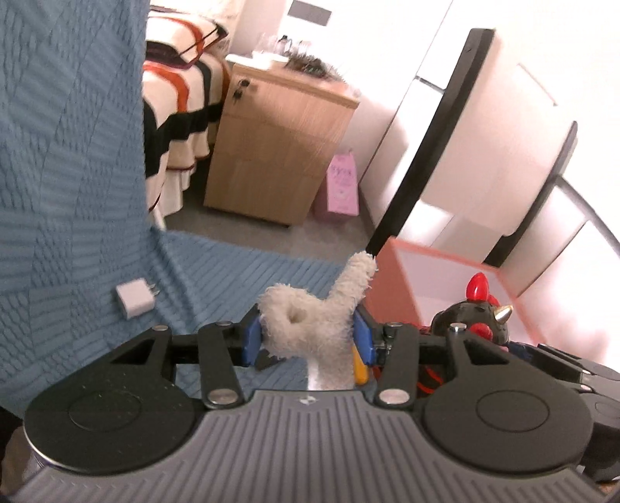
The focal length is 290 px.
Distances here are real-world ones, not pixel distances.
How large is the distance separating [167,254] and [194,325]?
0.13 m

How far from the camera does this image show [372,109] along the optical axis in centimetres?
127.9

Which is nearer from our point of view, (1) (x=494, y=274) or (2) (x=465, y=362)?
(2) (x=465, y=362)

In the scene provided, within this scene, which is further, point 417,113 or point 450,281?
point 417,113

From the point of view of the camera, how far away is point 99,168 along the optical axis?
9.48 inches

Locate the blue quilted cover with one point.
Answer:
(78, 194)

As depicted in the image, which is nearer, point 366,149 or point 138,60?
point 138,60

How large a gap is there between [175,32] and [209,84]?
0.21m

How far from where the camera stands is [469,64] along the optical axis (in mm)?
303

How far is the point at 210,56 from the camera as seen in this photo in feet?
2.72

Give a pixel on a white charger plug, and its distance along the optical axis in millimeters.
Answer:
(136, 298), 312 millimeters

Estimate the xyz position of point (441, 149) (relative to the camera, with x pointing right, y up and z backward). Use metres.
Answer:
(0.189, 0.133, -0.375)

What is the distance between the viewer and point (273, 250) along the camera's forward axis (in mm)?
1091

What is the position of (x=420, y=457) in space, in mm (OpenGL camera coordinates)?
(20, -40, -40)

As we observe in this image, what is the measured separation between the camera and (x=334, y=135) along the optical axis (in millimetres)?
918

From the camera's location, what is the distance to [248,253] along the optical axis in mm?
474

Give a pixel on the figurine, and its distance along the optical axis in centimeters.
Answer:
(477, 313), 14.9 centimeters

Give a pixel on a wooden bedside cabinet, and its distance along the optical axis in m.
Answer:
[279, 143], 0.925 m

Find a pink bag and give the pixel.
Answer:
[341, 186]

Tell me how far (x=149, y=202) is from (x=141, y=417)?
517mm

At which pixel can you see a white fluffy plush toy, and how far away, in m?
[310, 321], 0.137 m

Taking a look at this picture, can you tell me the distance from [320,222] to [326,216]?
0.05 metres

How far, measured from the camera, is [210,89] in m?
0.80
